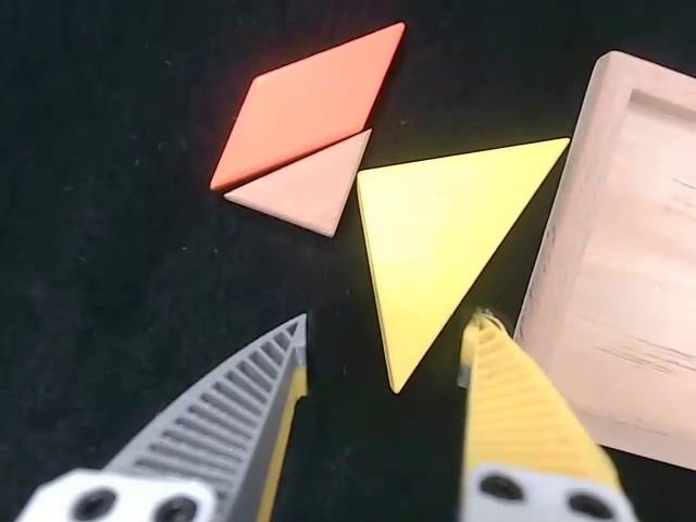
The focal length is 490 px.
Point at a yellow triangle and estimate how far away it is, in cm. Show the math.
Location: (435, 240)
Endpoints: (357, 180), (483, 267)
Span in the image = √((483 - 357)² + (267 - 180)²) = 153 px
Actual span ≈ 4.6 cm
Distance = focal length × actual span / span in the image = 490 × 4.6 / 153 = 14.7 cm
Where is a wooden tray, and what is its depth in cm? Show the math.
Location: (576, 208)
Endpoints: (605, 54), (605, 445)
Span in the image = 445 - 54 = 391 px
Actual span ≈ 12.2 cm
Distance = focal length × actual span / span in the image = 490 × 12.2 / 391 = 15.3 cm
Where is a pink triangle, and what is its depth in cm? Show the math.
Location: (306, 190)
Endpoints: (296, 162), (330, 235)
Span in the image = √((330 - 296)² + (235 - 162)²) = 81 px
Actual span ≈ 2.3 cm
Distance = focal length × actual span / span in the image = 490 × 2.3 / 81 = 13.9 cm
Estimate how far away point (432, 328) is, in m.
0.149
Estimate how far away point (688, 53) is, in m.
0.160
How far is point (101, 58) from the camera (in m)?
0.146
